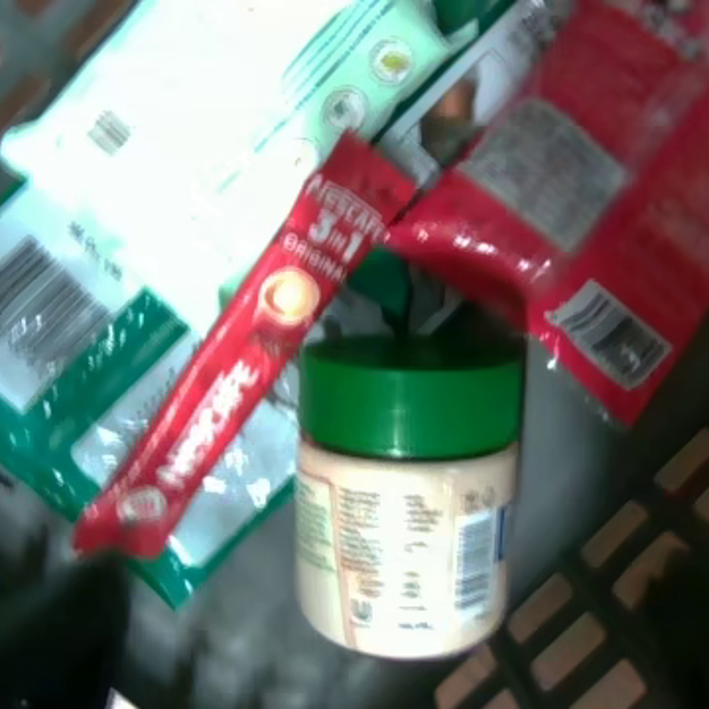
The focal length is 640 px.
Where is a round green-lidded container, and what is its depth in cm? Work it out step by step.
Location: (412, 400)
Opposite edges: (297, 493), (508, 503)
Size in pixels = sqrt((508 - 297)**2 + (503 - 493)**2) = 211 px
Physical size ~ 5.8 cm
Distance = focal length * physical size / size in pixels = 640 * 5.8 / 211 = 17.6 cm
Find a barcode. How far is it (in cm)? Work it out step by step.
Location: (613, 337)
Opposite edges: (588, 356), (628, 310)
Size in pixels = sqrt((628 - 588)**2 + (356 - 310)**2) = 61 px
Physical size ~ 2.0 cm
Distance = focal length * physical size / size in pixels = 640 * 2.0 / 61 = 21.0 cm
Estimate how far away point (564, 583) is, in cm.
22.0
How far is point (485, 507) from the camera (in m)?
0.173
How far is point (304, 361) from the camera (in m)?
0.179
